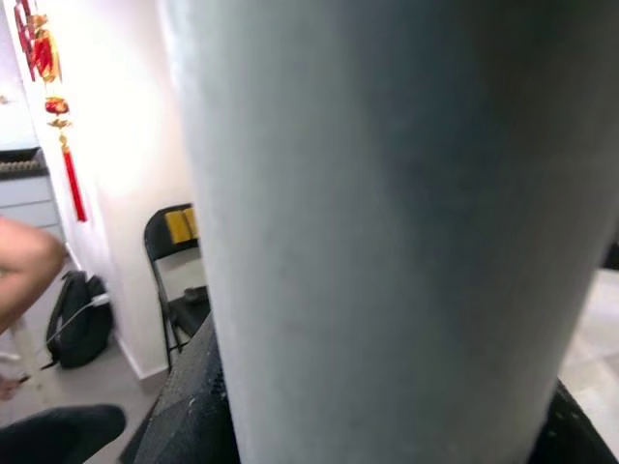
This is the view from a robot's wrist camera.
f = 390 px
> Find the distance between the point at (338, 157) and the leg at (388, 233). No need to be exact.
Approximately 13 mm.
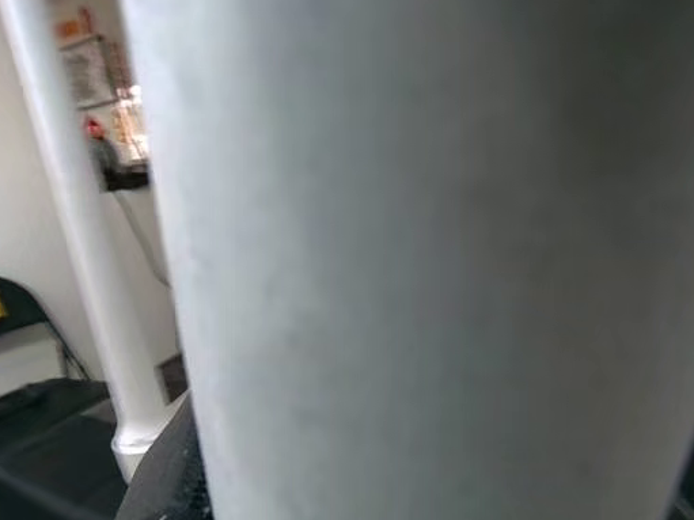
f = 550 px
> Find the distance between the point at (203, 95) and the leg at (435, 228). No need to be exact.
Approximately 28 mm.
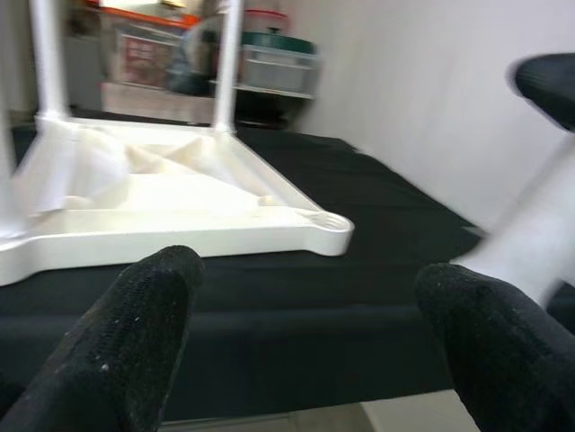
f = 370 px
> Find the distance between the point at (243, 293) and the bare corner socket at (327, 223). No need to be exact.
Approximately 172 mm.
